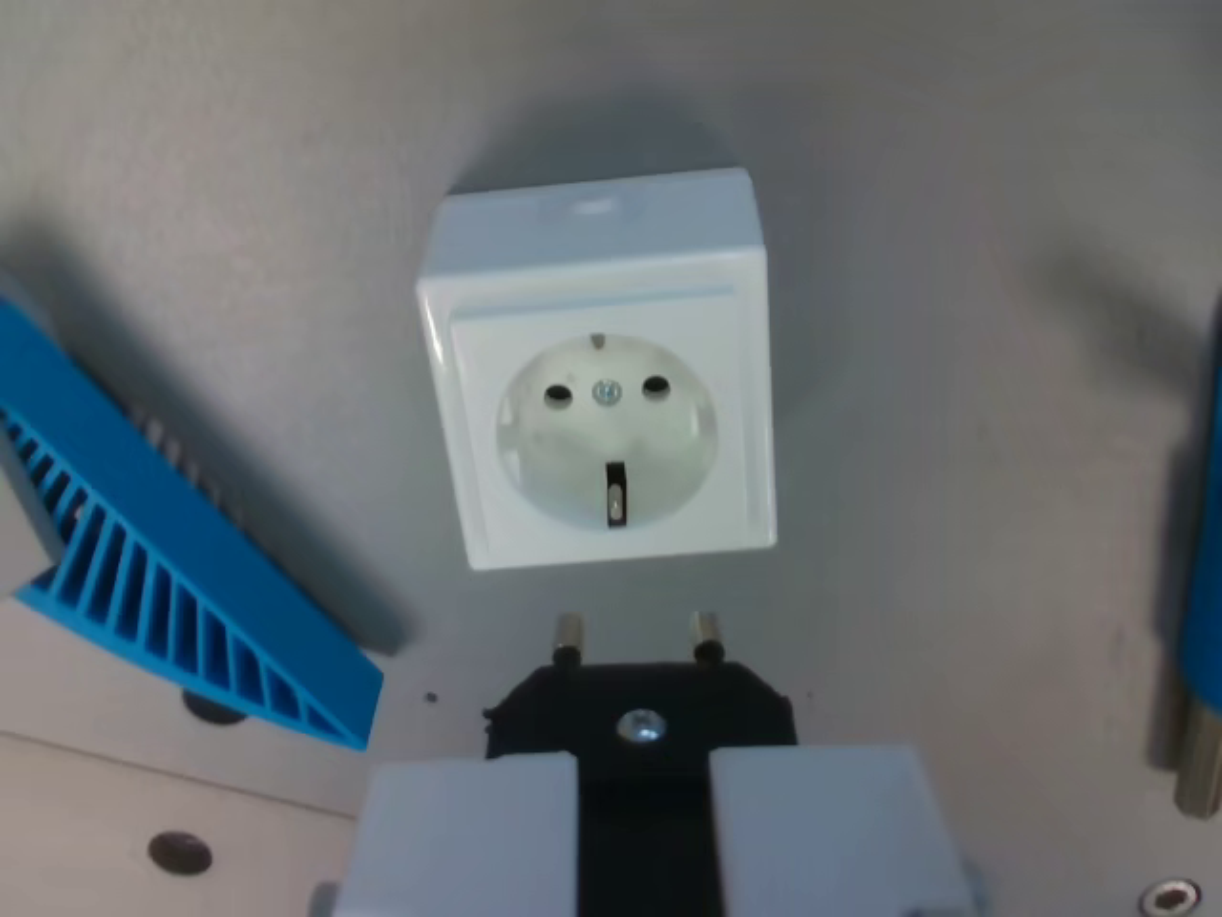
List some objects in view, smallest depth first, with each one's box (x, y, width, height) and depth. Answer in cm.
1. white power socket: [416, 170, 359, 399], 20.8 cm
2. blue plastic part: [0, 300, 382, 449], 24.2 cm

